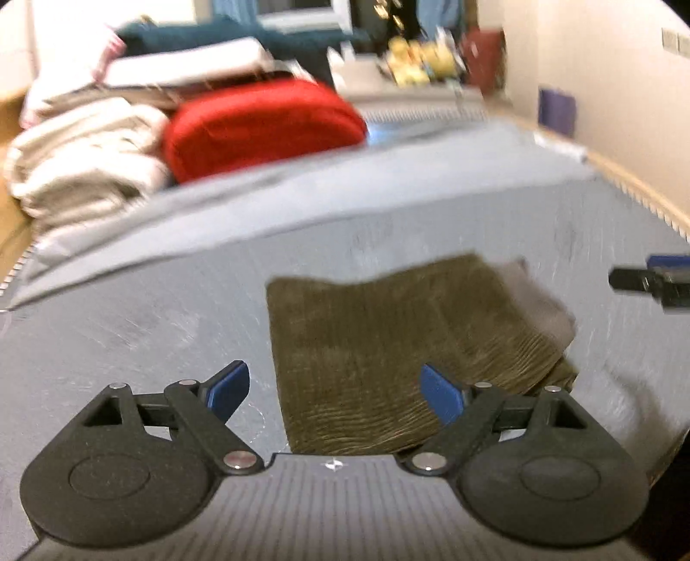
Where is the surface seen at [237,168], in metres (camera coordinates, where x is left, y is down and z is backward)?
(0.280, -0.335, -0.821)

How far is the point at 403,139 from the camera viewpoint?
931 mm

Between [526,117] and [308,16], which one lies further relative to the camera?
[308,16]

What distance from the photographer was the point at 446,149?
0.874 m

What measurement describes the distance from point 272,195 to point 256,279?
305 mm

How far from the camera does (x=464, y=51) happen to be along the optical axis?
4.205 ft

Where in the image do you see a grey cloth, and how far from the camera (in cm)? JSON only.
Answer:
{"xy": [302, 207], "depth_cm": 66.2}

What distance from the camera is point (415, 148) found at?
884 millimetres

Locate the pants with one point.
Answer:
(388, 345)

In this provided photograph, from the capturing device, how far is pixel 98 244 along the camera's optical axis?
0.651m

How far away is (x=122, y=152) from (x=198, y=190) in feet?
0.936

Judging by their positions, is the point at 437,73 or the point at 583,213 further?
the point at 437,73

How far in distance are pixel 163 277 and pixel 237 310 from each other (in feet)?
0.661

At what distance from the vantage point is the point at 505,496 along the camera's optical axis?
4.5 cm

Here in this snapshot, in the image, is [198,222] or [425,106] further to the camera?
[425,106]

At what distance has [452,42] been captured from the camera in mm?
1461

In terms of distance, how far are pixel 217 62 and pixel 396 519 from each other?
39.78 inches

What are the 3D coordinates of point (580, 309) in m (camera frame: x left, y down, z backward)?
(-0.357, 0.031, -0.374)

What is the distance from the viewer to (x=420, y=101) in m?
1.296
